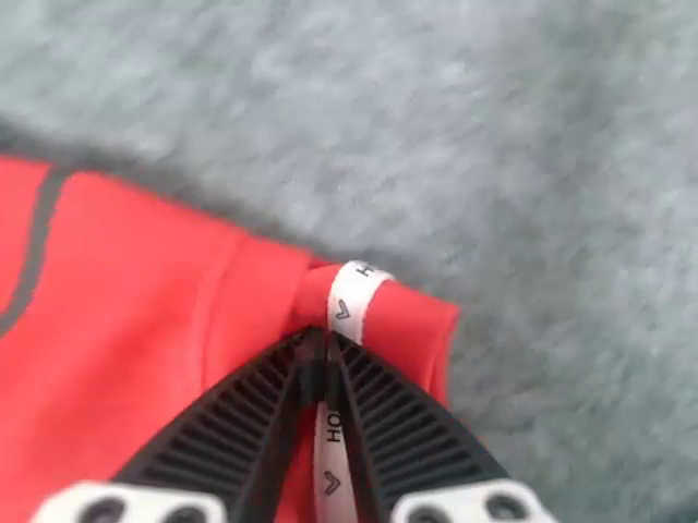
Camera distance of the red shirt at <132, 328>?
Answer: 11.1 cm
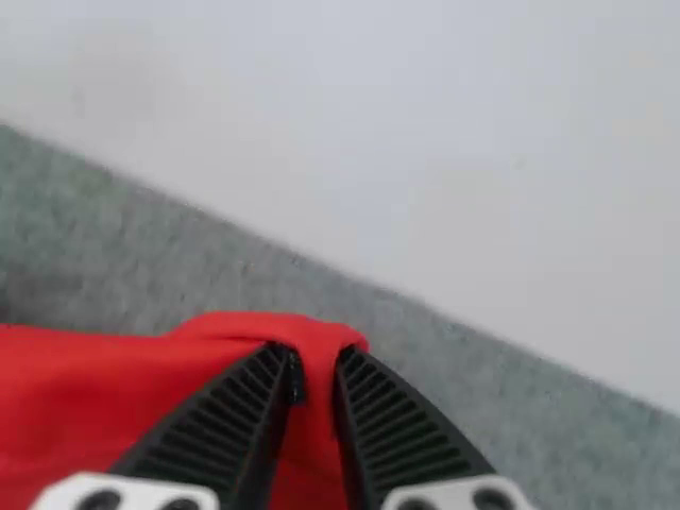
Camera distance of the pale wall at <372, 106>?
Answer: 26.8 cm
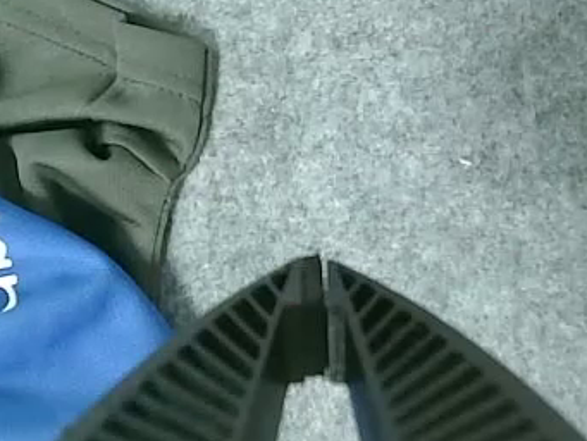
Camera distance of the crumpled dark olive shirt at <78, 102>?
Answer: 23.0 cm
